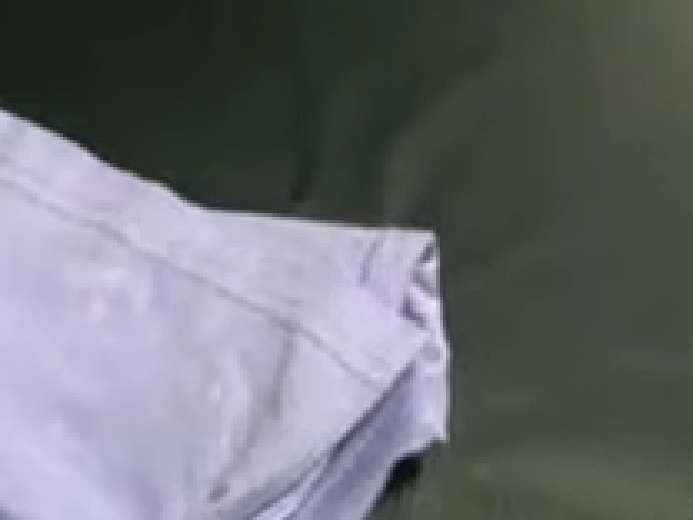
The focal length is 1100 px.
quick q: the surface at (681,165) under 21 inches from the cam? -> Yes
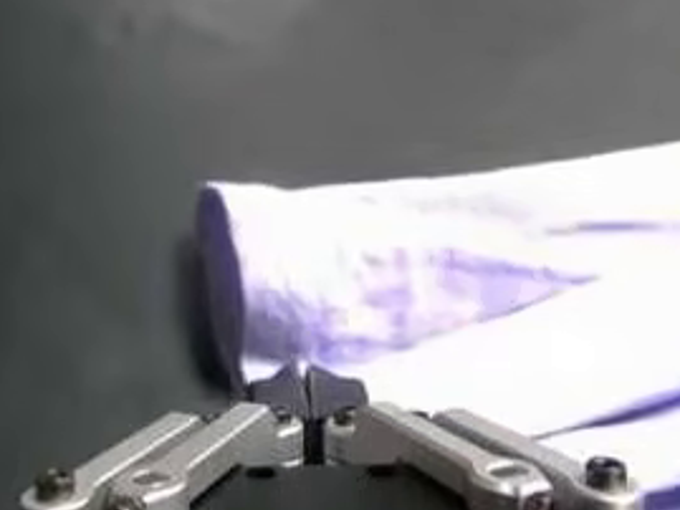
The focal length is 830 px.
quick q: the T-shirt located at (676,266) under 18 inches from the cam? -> Yes
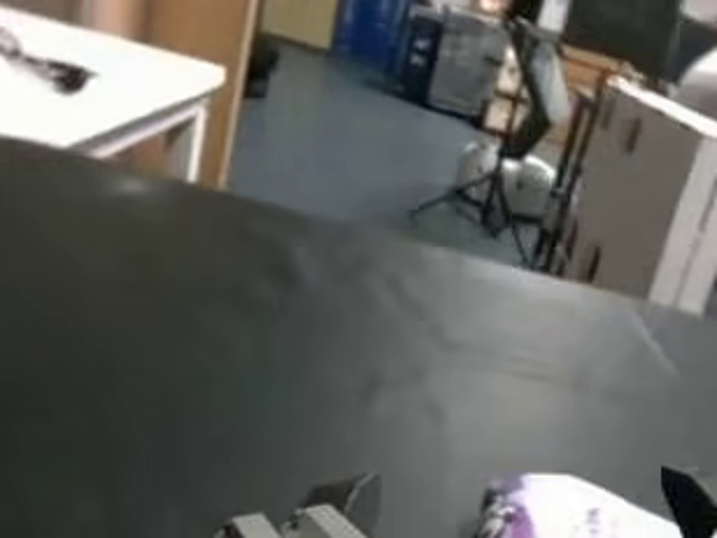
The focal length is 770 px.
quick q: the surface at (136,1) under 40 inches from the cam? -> No
